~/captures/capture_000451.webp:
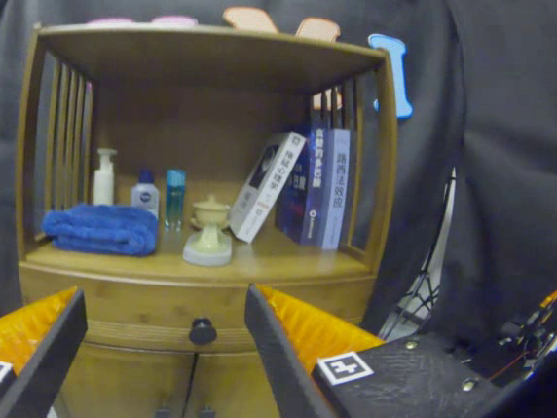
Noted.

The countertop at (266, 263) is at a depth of 51cm.
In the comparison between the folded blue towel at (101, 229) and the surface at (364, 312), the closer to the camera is the folded blue towel at (101, 229).
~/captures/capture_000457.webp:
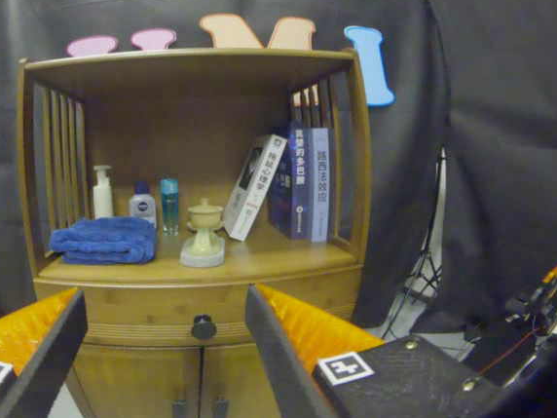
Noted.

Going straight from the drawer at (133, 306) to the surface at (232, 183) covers 46cm.
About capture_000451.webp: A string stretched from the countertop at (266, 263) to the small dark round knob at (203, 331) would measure 16cm.
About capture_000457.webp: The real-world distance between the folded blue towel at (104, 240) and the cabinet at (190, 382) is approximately 34cm.
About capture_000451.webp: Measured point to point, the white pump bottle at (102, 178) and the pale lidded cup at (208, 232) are 30cm apart.
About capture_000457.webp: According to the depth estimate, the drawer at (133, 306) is 43cm from the camera.
